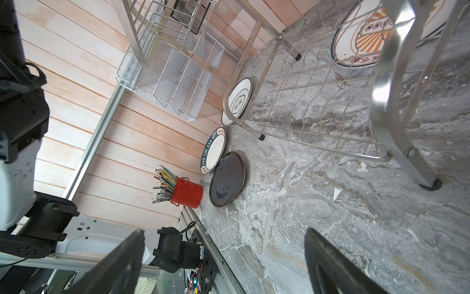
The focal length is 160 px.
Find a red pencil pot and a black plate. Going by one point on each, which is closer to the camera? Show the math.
Red pencil pot: at (186, 195), depth ≈ 62.6 cm
Black plate: at (227, 181), depth ≈ 51.4 cm
Depths: 51.4 < 62.6
Closer: black plate
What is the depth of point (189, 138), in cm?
78.9
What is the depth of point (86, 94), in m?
0.62
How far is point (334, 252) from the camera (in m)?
0.07
